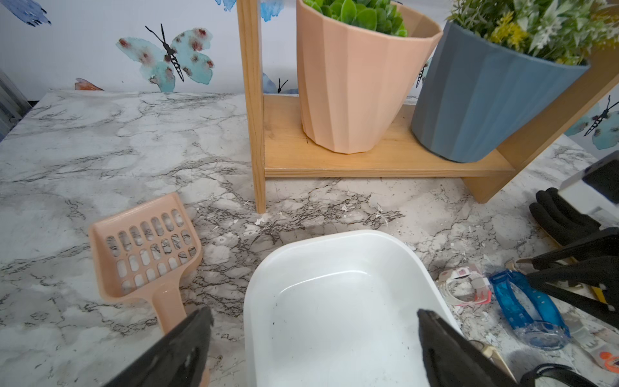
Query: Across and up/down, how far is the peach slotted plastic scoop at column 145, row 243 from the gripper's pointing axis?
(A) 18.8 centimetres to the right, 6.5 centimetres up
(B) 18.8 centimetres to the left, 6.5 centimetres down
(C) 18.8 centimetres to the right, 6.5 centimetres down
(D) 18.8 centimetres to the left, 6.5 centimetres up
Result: B
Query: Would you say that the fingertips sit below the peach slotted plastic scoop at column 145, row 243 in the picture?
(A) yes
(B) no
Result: A
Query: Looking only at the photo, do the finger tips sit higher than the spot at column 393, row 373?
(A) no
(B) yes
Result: B
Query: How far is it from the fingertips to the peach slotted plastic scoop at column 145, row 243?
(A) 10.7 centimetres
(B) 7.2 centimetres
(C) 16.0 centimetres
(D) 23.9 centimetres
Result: D
